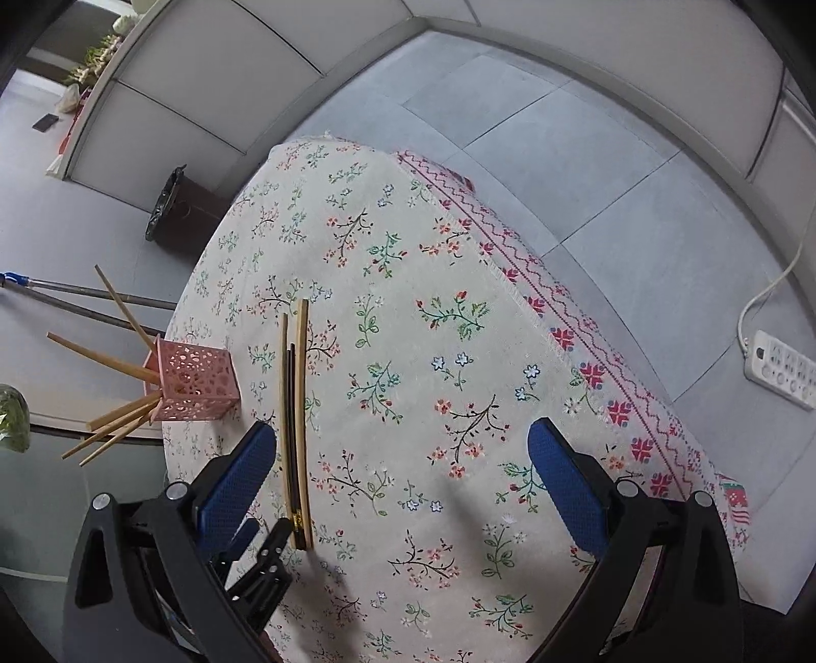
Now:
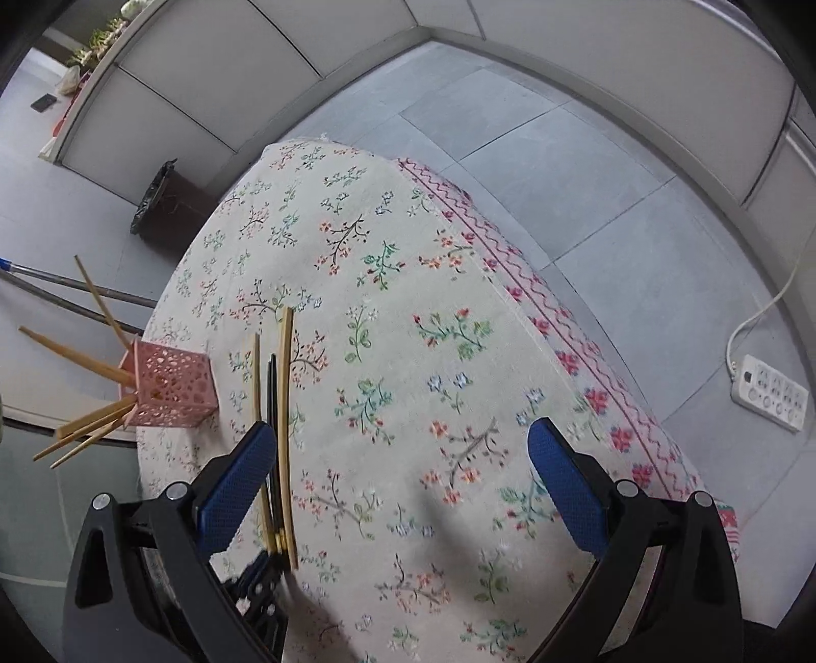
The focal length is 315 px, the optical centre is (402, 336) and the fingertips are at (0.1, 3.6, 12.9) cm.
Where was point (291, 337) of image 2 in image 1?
[305, 327]
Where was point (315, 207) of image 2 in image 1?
[321, 204]
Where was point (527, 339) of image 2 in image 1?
[522, 317]
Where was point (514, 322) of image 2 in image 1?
[510, 302]
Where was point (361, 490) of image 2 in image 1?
[374, 468]
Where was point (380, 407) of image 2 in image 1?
[388, 388]
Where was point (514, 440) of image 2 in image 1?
[514, 415]
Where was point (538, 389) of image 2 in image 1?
[535, 365]
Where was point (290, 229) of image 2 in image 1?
[299, 226]
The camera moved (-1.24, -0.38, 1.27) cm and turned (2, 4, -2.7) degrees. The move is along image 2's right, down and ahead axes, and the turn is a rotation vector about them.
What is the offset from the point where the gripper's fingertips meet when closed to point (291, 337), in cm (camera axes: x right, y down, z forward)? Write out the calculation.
In image 1: (305, 327)
Lens distortion: too large to triangulate
Depth by eye ≈ 26.7 cm
Right of the camera ≈ -9.9 cm
Down from the camera ≈ 0.1 cm
From the fingertips = (right, down, depth) - fingertips = (-9.9, 0.1, 26.7) - (0.1, 3.6, 12.9) = (-10.0, -3.5, 13.8) cm
Between the fingers? no
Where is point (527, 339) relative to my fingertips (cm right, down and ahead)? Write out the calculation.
In image 1: (522, 317)
Lens distortion: small
Without the rotation = (522, 317) rotated by (-2, -4, 2.7) degrees = (498, 333)
Parallax in x = 498 - 527 = -29 px
Pixels from centre = 498 - 402 = 96 px
Depth = (focal length × move right - pixels from centre × move ahead) / parallax = (315 × (-1.24) - 96 × 1.27) / (-29) = (-390.6 - 121.92) / (-29) = -512.52 / (-29) = 17.7 cm
Right of the camera ≈ 7.4 cm
Down from the camera ≈ 0.2 cm
From the fingertips = (right, down, depth) - fingertips = (7.4, 0.2, 17.7) - (0.1, 3.6, 12.9) = (7.3, -3.4, 4.8) cm
Between the fingers? no
